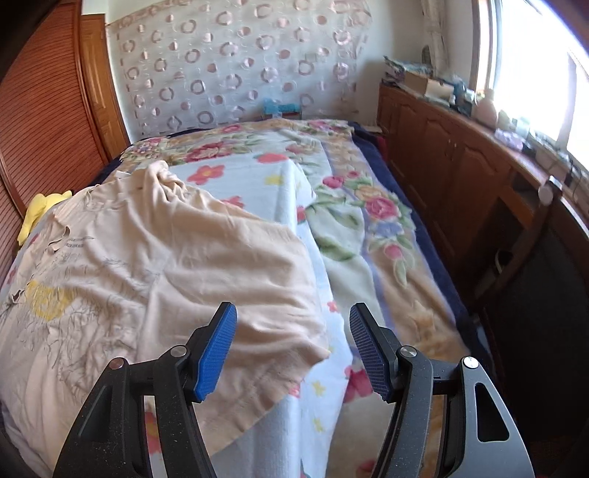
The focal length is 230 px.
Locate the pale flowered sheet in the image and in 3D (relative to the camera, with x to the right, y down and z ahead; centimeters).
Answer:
[258,173], at (-4.2, -9.4, 26.4)

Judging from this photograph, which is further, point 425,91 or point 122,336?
point 425,91

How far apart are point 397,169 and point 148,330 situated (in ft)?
5.84

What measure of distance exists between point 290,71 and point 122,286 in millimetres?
1965

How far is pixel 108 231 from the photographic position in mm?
207

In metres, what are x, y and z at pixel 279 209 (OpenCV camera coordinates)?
(-0.012, -0.039, 0.213)

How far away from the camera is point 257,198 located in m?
0.23

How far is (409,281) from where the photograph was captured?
1.520 ft

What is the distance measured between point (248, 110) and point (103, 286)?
196.5cm

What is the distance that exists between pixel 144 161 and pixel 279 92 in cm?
123.8

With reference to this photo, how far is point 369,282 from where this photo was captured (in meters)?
0.48

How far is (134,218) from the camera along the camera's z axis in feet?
0.67

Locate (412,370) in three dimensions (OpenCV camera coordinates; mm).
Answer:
(41, 41, 62)

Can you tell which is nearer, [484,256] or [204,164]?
[204,164]

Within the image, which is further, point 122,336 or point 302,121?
point 302,121

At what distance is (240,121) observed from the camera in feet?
5.66

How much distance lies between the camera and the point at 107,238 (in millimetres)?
199

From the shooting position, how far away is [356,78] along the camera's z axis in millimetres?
1430
